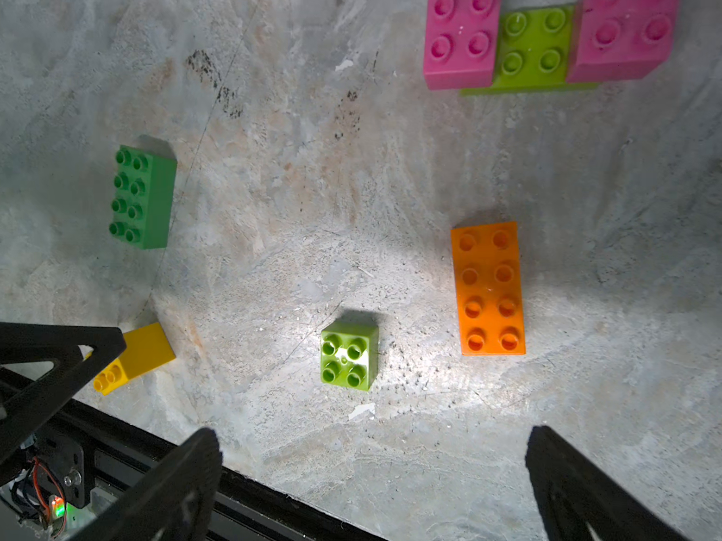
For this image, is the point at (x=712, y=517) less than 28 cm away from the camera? Yes.
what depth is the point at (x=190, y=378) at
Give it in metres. 0.257 m.
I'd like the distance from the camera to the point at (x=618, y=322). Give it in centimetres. 16.2 cm.
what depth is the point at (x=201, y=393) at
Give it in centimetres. 25.6 cm.
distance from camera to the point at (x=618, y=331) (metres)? 0.163 m.
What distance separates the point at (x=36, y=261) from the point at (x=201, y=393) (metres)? 0.201 m.
